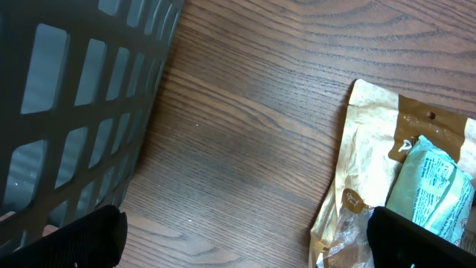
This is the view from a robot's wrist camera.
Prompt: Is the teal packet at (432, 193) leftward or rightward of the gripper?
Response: right

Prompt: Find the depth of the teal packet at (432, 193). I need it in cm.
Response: approximately 19 cm

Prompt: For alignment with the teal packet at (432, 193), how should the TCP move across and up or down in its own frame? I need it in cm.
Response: 16 cm right, 5 cm down

